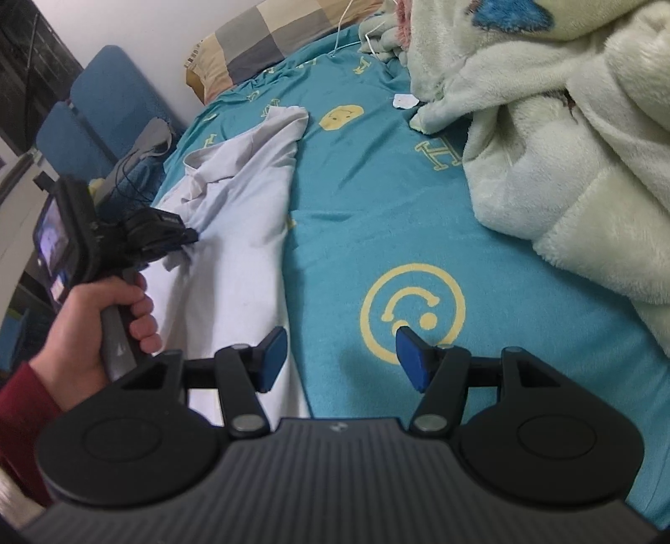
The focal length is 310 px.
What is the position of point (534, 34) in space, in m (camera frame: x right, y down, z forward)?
(0.126, -0.147, 0.133)

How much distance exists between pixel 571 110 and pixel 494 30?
74mm

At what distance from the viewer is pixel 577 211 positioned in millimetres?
129

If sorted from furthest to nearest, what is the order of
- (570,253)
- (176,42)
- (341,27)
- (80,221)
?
(176,42), (341,27), (80,221), (570,253)

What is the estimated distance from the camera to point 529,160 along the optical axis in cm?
14.6

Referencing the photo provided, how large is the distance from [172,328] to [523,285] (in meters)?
0.33

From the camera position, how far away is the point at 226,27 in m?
0.78

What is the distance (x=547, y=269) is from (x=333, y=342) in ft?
0.55

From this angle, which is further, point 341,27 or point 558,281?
point 341,27

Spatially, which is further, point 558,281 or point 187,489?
point 558,281

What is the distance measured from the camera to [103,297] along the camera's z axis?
185mm

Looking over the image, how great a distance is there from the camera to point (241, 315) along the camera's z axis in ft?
0.75

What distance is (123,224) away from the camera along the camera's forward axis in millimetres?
231

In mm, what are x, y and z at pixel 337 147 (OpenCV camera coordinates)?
(-4, -139, 370)

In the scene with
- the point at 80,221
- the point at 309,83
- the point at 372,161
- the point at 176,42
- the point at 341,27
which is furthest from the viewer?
the point at 176,42

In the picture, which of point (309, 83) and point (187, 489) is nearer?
point (187, 489)

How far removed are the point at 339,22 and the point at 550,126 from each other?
85.3 cm

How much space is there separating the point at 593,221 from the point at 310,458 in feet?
0.54

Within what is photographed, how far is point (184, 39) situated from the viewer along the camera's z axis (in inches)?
35.25

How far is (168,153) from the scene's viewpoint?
96.7cm

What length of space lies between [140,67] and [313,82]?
1007mm

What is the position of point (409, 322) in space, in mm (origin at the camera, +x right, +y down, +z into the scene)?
(47, 43, 207)

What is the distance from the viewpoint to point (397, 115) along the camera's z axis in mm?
370
